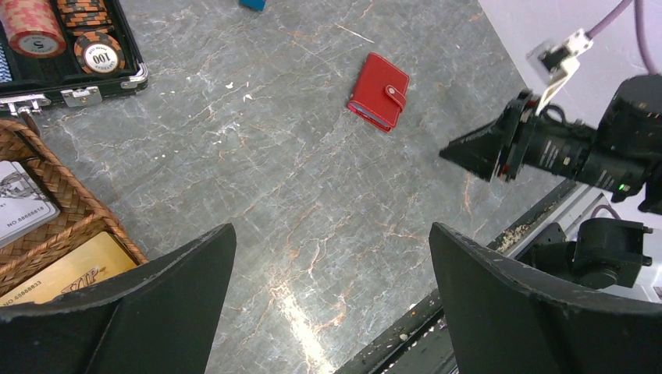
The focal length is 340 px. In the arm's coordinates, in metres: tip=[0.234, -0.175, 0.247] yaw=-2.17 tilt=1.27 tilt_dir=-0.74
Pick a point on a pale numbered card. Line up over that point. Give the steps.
Pale numbered card: pixel (18, 204)
Spot straight below the gripper: (240, 278)
Error right in the picture ≈ -0.184 m
Error up in the picture ≈ 0.049 m
Picture right, in the arm's axes = (cos(yaw), sin(yaw)) = (cos(-2.17), sin(-2.17)) = (-0.564, -0.826)
Picture up, in the arm's axes = (-sin(yaw), cos(yaw)) = (0.826, -0.564)
Move = error right × picture right + error up × picture up = -0.184 × (-0.564, -0.826) + 0.049 × (0.826, -0.564) = (0.144, 0.124) m
New position = tip + move = (0.234, -0.175) + (0.144, 0.124) = (0.378, -0.051) m
Distance to move = √(0.144² + 0.124²) = 0.190 m
Lined up before the move (within 0.02 m)? 0.190 ≥ 0.02, so no
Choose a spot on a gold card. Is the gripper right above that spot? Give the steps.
Gold card: pixel (66, 272)
Spot straight below the gripper: (240, 278)
Error right in the picture ≈ -0.142 m
Error up in the picture ≈ -0.004 m
Picture right, in the arm's axes = (cos(yaw), sin(yaw)) = (cos(-2.17), sin(-2.17)) = (-0.564, -0.826)
Picture up, in the arm's axes = (-sin(yaw), cos(yaw)) = (0.826, -0.564)
Move = error right × picture right + error up × picture up = -0.142 × (-0.564, -0.826) + (-0.004) × (0.826, -0.564) = (0.077, 0.120) m
New position = tip + move = (0.234, -0.175) + (0.077, 0.120) = (0.311, -0.055) m
Distance to move = √(0.077² + 0.120²) = 0.143 m
Lined up (within 0.02 m)? 0.143 ≥ 0.02, so no
